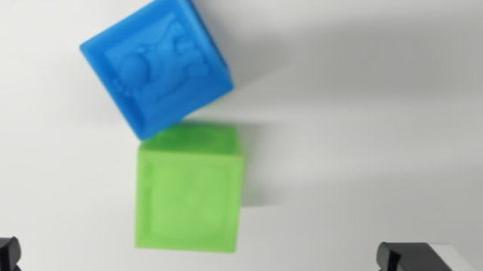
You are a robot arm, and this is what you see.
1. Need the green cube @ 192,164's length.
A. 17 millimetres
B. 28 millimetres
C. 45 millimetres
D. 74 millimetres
D
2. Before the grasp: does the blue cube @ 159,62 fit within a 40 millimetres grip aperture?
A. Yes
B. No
B
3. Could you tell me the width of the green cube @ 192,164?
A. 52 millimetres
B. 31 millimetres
A
